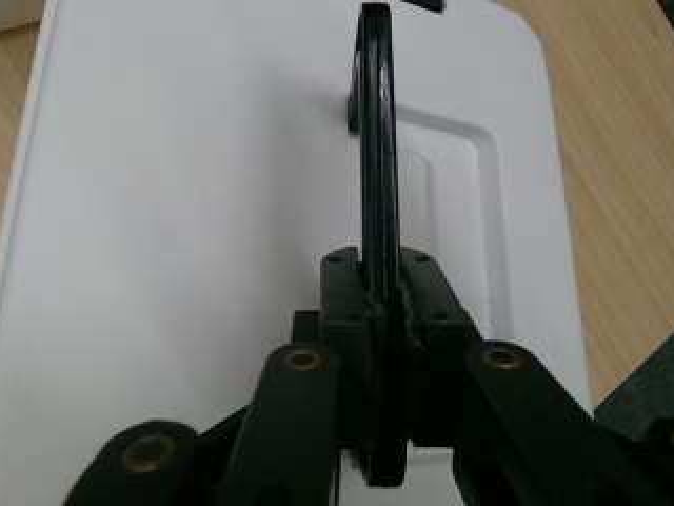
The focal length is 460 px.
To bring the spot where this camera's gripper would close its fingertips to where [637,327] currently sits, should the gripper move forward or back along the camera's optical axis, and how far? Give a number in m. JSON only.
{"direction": "forward", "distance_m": 0.156}

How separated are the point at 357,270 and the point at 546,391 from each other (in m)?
0.05

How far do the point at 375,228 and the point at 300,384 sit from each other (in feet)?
0.12

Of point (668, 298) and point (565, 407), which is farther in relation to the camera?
point (668, 298)

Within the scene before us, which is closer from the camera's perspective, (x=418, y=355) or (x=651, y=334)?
(x=418, y=355)

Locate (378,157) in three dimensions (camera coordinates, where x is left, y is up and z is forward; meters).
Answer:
(-0.008, 0.020, 0.094)

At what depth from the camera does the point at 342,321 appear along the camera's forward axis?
0.08 meters

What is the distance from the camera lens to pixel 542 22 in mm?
287

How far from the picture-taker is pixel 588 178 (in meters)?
0.28

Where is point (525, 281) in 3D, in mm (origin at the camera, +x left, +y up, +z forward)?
(-87, -13, 212)

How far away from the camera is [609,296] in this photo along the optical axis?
0.27m

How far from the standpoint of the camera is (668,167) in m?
0.30

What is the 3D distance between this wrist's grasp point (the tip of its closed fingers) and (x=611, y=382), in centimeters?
21.5

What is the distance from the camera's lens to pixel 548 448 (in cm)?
5.4

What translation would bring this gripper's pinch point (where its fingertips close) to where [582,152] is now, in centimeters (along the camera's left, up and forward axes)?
(-14.1, 7.0, 16.6)

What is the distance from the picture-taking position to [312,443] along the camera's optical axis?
55 mm

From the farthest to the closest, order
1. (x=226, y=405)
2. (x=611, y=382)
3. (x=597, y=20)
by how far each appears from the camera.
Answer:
(x=597, y=20), (x=611, y=382), (x=226, y=405)

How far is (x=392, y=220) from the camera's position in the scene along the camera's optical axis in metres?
0.09

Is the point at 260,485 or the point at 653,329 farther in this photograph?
the point at 653,329

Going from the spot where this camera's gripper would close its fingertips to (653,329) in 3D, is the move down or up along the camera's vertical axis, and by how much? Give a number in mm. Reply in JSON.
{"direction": "down", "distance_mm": 38}

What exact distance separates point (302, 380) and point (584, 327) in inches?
9.48

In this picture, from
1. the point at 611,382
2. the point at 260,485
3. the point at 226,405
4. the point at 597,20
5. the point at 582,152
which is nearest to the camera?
the point at 260,485

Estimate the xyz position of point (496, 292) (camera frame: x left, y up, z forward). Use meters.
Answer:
(-0.073, -0.018, 0.211)

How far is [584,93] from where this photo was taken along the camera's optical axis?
11.31 inches

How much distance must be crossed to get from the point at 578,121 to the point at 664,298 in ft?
0.40

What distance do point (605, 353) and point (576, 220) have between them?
7.8cm

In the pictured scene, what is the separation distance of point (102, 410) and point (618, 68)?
347 millimetres
